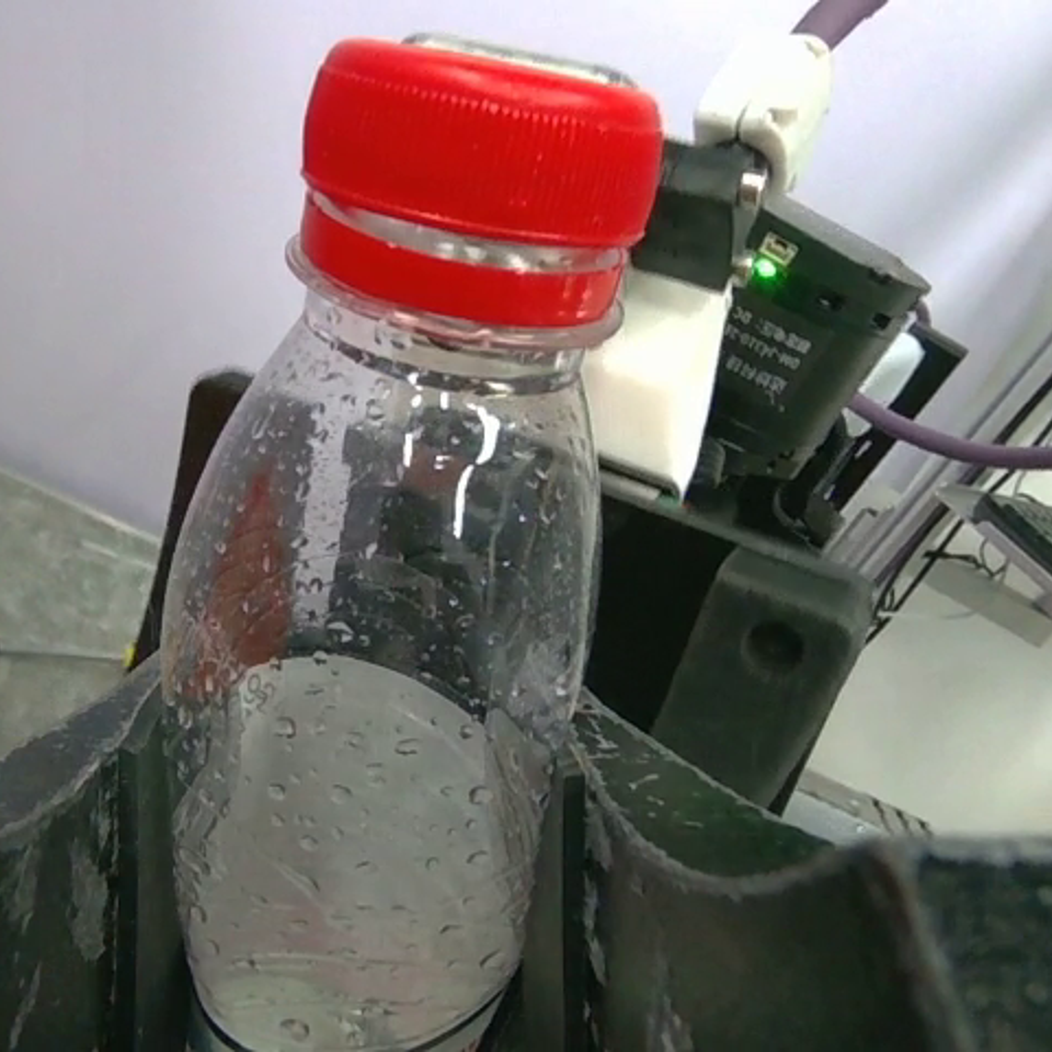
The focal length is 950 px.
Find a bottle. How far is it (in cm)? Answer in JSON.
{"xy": [386, 542], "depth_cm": 8.7}
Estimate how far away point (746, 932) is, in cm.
4.7
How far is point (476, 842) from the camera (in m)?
0.097
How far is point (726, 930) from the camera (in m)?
0.048
